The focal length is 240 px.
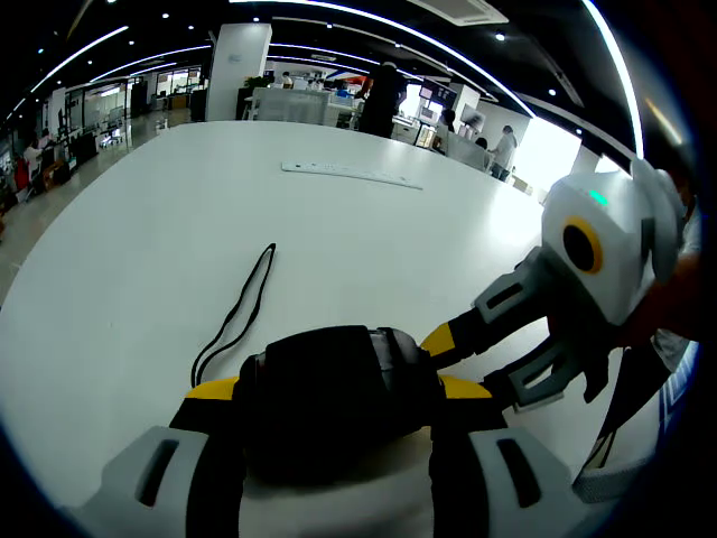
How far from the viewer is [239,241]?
218 mm

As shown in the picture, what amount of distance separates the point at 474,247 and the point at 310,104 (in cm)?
147.9

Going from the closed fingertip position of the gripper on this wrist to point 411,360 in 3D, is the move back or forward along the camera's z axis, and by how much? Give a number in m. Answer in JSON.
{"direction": "back", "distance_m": 0.035}

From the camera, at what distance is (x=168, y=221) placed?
0.214 meters

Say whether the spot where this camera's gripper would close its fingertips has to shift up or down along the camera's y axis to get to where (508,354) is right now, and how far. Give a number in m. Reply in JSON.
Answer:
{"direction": "down", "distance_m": 0.025}

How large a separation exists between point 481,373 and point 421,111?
3.915m

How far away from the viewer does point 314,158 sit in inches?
18.15

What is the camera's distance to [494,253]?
0.347m

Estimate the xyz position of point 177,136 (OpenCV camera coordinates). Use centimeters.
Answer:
(-52.3, -41.8, 48.7)

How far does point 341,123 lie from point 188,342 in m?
3.371

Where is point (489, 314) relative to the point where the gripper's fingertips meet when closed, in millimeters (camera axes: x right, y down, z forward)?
(82, -33, 10)

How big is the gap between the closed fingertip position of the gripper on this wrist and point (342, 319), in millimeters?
71

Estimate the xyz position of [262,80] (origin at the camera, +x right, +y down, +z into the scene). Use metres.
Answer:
(-1.197, -2.678, 2.297)

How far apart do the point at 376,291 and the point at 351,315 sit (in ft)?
0.129

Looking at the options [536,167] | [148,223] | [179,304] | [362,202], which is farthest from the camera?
[536,167]

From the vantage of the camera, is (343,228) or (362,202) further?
(362,202)

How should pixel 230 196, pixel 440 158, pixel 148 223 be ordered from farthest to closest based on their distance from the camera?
pixel 440 158 > pixel 230 196 > pixel 148 223

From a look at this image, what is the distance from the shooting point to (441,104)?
2.774 m

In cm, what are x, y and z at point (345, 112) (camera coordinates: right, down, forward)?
(-4.7, -219.5, 269.8)

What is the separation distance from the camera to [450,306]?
223 mm

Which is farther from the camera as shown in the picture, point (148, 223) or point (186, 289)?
point (148, 223)

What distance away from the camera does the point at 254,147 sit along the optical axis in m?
0.457

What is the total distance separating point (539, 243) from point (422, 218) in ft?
1.464

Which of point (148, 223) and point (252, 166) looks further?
point (252, 166)

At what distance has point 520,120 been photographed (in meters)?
3.874

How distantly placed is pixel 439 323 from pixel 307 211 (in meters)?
0.203

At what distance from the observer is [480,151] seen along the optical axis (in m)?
1.327
